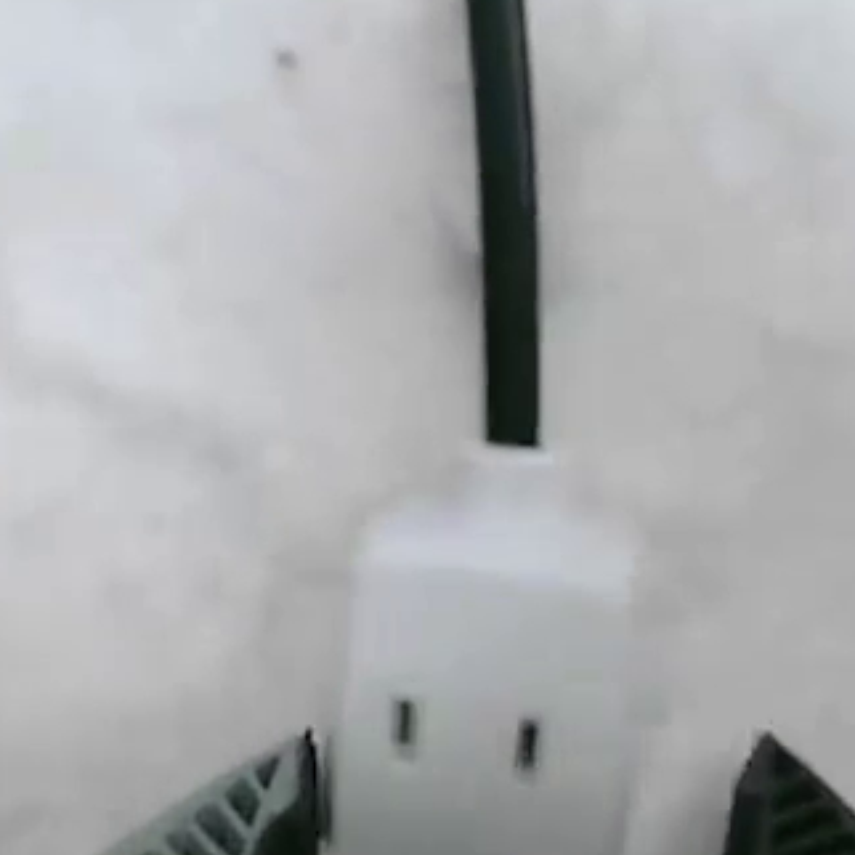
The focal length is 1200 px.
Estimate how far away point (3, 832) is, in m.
0.144
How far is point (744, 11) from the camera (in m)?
0.110
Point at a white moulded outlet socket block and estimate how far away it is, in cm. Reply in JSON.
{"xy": [481, 742], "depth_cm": 11.1}
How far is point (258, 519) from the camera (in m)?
0.129
